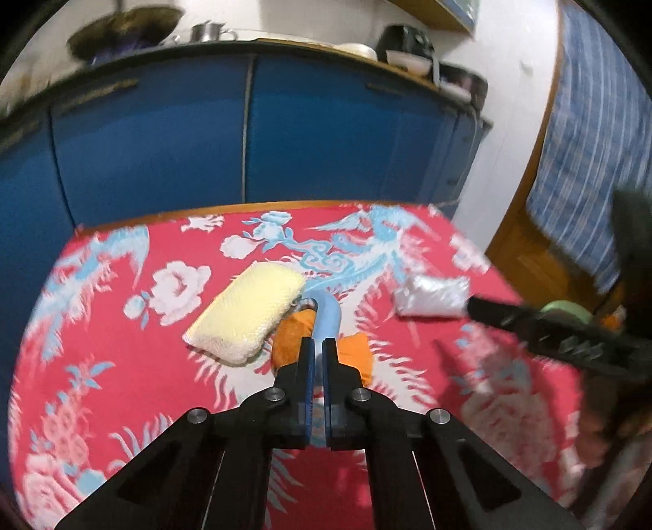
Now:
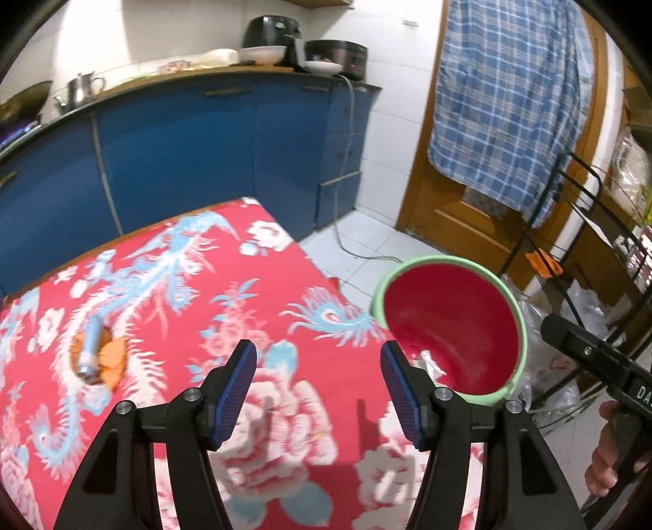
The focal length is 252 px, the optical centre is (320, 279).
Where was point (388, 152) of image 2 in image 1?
[489, 189]
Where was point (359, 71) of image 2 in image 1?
[479, 104]
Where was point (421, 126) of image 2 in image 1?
[524, 171]
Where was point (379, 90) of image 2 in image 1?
[490, 126]
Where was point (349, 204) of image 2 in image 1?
hidden
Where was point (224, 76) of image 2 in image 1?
[384, 73]
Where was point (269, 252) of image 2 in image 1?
[478, 270]
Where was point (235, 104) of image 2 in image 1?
[387, 103]
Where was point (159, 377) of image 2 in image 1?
[424, 390]
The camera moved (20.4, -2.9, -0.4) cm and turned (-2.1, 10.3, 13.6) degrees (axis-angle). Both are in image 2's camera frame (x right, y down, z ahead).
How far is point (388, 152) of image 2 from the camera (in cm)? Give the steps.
Same point in image 1: (489, 189)
Lens distortion: too large to triangulate
Depth by eye ~ 120.3 cm
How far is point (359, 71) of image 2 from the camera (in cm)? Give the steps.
Same point in image 1: (479, 104)
Lens distortion: too large to triangulate
Depth by eye ~ 86.8 cm
